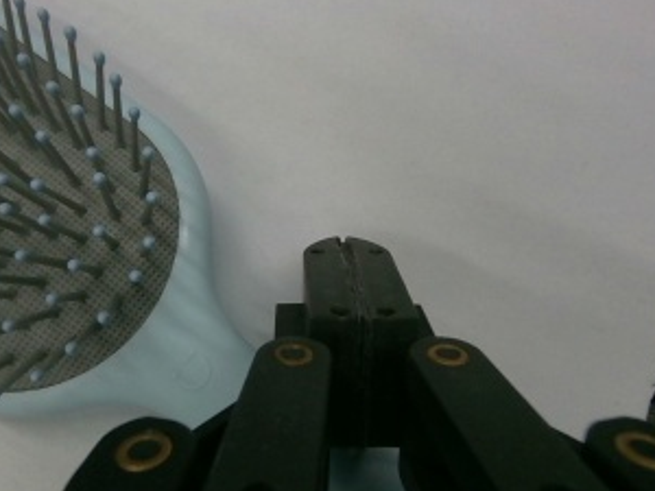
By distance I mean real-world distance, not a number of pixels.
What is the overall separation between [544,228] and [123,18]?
0.461 ft

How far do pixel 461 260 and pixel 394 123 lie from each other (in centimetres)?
4.5

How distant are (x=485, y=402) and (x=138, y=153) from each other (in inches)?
4.03

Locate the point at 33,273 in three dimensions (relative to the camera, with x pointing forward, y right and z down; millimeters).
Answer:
(117, -75, 7)

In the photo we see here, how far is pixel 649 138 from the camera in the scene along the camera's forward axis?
0.478 ft

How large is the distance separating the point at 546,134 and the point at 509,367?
0.228 ft

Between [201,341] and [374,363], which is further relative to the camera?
[201,341]

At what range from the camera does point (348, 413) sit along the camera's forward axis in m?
0.081

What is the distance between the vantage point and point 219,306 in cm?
12.6

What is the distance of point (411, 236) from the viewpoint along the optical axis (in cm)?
13.6

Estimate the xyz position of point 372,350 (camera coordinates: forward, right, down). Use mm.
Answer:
(79, 7, 17)

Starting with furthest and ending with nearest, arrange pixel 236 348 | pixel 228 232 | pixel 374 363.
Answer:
1. pixel 228 232
2. pixel 236 348
3. pixel 374 363

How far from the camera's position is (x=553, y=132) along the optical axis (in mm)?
144

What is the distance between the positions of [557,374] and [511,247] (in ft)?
0.119

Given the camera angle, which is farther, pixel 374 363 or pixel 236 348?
pixel 236 348

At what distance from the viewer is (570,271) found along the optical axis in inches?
5.38

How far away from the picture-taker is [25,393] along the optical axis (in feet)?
0.383

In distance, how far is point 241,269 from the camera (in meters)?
0.131

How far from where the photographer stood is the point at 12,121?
0.392 feet

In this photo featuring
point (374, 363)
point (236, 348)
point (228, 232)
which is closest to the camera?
point (374, 363)

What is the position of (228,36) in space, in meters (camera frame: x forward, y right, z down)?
(0.143, -0.030, -0.064)

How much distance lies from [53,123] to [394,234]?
98mm

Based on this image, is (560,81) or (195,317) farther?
(560,81)
